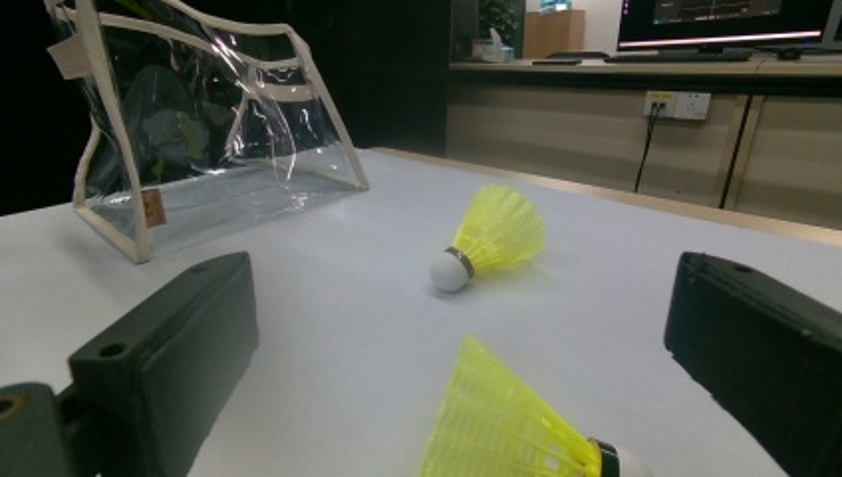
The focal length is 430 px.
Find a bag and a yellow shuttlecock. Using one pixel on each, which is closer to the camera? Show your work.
Bag: at (221, 154), depth ≈ 45.5 cm
Yellow shuttlecock: at (501, 436), depth ≈ 13.7 cm
Compare the depths: 13.7 < 45.5
Answer: yellow shuttlecock
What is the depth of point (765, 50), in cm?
124.6
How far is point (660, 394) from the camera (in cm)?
20.4
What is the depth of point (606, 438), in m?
0.18
